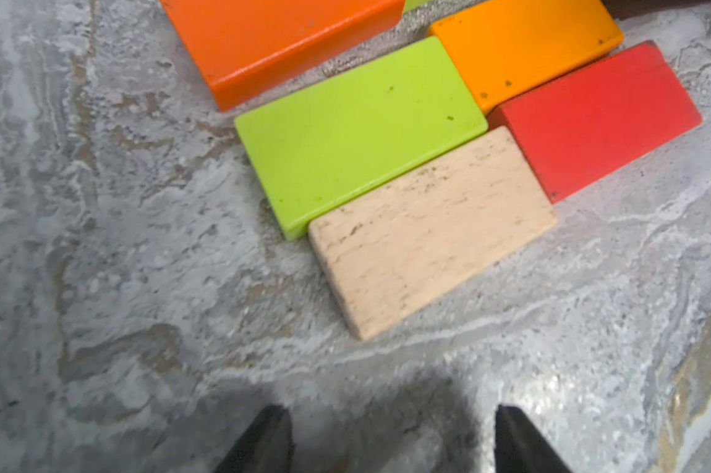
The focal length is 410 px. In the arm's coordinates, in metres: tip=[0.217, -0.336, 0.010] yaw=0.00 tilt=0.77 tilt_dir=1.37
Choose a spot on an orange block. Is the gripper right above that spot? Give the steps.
Orange block: at (293, 5)
Spot straight below the gripper: (393, 428)
Gap right in the picture ≈ -0.028 m
Gap up in the picture ≈ 0.097 m
Picture right, in the arm's axes = (cos(yaw), sin(yaw)) = (cos(0.00), sin(0.00)) = (1.000, 0.000)
Picture up, in the arm's axes = (-sin(yaw), cos(yaw)) = (0.000, 1.000)
Move = gap right × picture right + gap up × picture up = -0.028 × (1.000, 0.000) + 0.097 × (0.000, 1.000) = (-0.028, 0.097) m
Target = tip + move = (0.217, -0.336) + (-0.028, 0.097) = (0.189, -0.239) m
Length of the move = √((-0.028)² + 0.097²) = 0.101 m
Lined up (within 0.02 m)? 0.101 ≥ 0.02, so no
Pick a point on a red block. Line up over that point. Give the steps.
Red block: at (619, 107)
Spot straight below the gripper: (393, 428)
Gap right in the picture ≈ 0.062 m
Gap up in the picture ≈ 0.076 m
Picture right, in the arm's axes = (cos(yaw), sin(yaw)) = (cos(0.00), sin(0.00)) = (1.000, 0.000)
Picture up, in the arm's axes = (-sin(yaw), cos(yaw)) = (0.000, 1.000)
Move = gap right × picture right + gap up × picture up = 0.062 × (1.000, 0.000) + 0.076 × (0.000, 1.000) = (0.062, 0.076) m
Target = tip + move = (0.217, -0.336) + (0.062, 0.076) = (0.279, -0.260) m
Length of the move = √(0.062² + 0.076²) = 0.098 m
Lined up to begin with (within 0.02 m)? 0.098 ≥ 0.02, so no
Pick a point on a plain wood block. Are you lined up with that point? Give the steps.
Plain wood block: at (459, 213)
Spot straight below the gripper: (393, 428)
Gap right in the picture ≈ 0.014 m
Gap up in the picture ≈ 0.047 m
Picture right, in the arm's axes = (cos(yaw), sin(yaw)) = (cos(0.00), sin(0.00)) = (1.000, 0.000)
Picture up, in the arm's axes = (-sin(yaw), cos(yaw)) = (0.000, 1.000)
Move = gap right × picture right + gap up × picture up = 0.014 × (1.000, 0.000) + 0.047 × (0.000, 1.000) = (0.014, 0.047) m
Target = tip + move = (0.217, -0.336) + (0.014, 0.047) = (0.231, -0.289) m
Length of the move = √(0.014² + 0.047²) = 0.049 m
Lined up (within 0.02 m)? 0.049 ≥ 0.02, so no
